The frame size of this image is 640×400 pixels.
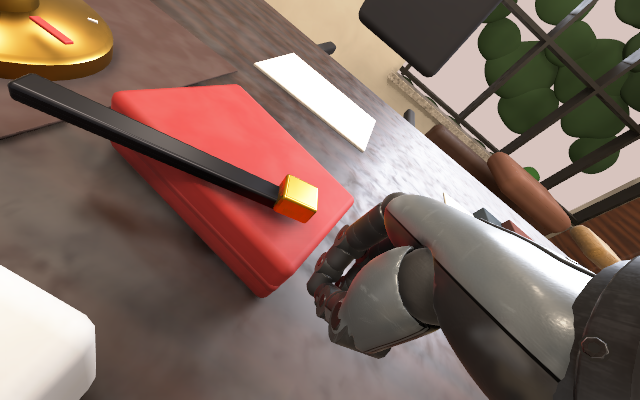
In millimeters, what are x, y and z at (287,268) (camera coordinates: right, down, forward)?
(-24, 50, 185)

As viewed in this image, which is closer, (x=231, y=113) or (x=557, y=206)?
(x=231, y=113)

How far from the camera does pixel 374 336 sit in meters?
0.094

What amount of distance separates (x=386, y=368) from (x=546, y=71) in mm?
3602

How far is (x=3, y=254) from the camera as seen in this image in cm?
15.2

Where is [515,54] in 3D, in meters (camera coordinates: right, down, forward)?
(2.012, -1.497, 2.605)

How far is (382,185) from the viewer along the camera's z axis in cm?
47.9

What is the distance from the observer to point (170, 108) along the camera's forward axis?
21.4 cm

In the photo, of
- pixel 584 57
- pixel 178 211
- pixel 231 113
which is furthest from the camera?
pixel 584 57

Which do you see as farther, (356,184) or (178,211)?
(356,184)

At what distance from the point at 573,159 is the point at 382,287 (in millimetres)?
4121

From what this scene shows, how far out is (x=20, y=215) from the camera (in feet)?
0.546

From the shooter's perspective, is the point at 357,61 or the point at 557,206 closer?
the point at 557,206

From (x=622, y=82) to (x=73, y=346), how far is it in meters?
4.011

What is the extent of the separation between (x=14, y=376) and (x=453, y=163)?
3.243 ft

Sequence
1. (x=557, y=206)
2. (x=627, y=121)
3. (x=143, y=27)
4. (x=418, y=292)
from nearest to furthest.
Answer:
(x=418, y=292) < (x=143, y=27) < (x=557, y=206) < (x=627, y=121)

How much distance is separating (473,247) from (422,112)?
2.776m

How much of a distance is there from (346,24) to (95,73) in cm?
254.3

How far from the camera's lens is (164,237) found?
208 mm

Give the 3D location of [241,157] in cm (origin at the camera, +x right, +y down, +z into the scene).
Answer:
(-7.0, -3.8, 22.6)

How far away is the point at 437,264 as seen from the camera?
0.075m

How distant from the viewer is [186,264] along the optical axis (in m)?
0.204

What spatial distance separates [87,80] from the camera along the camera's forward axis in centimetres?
25.2
